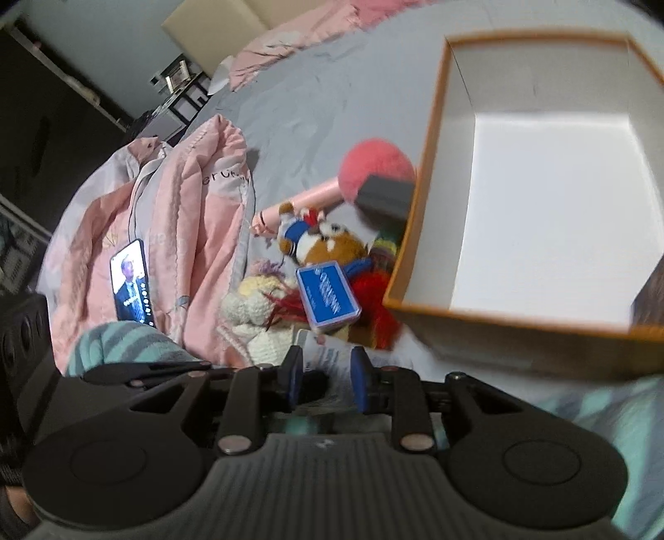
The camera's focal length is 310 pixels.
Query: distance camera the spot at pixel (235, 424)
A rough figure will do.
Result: approximately 0.06 metres
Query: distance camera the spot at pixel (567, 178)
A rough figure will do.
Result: approximately 0.23 metres
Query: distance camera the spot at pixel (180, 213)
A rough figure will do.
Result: approximately 0.43 metres
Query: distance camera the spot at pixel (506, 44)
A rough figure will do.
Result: approximately 0.21 metres
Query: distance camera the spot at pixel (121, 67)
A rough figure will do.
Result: approximately 1.32 metres
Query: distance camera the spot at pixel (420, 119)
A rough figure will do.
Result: approximately 0.40 metres
